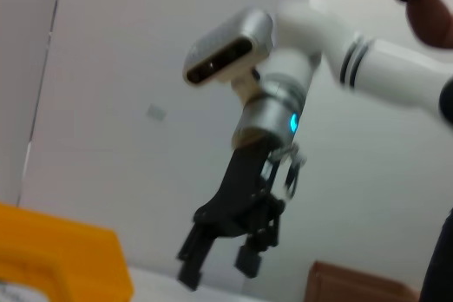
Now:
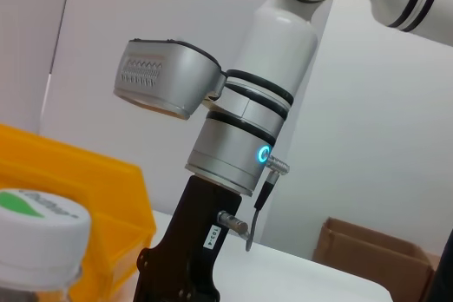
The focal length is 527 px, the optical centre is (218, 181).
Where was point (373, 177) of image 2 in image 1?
[355, 218]
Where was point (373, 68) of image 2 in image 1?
[346, 113]
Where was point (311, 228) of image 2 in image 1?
[299, 272]
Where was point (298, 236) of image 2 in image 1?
[286, 281]
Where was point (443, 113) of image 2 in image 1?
[416, 152]
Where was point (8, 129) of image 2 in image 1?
out of view
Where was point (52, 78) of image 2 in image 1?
[32, 146]
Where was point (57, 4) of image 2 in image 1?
[34, 78]
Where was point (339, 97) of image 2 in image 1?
[316, 142]
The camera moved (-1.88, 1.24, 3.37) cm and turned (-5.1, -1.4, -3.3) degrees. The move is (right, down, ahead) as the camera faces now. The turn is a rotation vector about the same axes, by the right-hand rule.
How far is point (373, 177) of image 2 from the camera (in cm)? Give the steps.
In image 1: (355, 218)
Lens distortion: small
Corrected for the turn = (355, 218) rotated by (5.1, 1.4, 3.3) degrees = (367, 179)
Disparity in x = 367 - 373 = -6 px, too small to triangulate
Estimated depth ≈ 260.5 cm
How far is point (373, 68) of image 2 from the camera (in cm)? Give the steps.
In image 1: (346, 113)
Lens distortion: small
Corrected for the turn = (346, 113) rotated by (5.1, 1.4, 3.3) degrees = (367, 72)
Disparity in x = 367 - 373 = -6 px, too small to triangulate
Estimated depth ≈ 249.5 cm
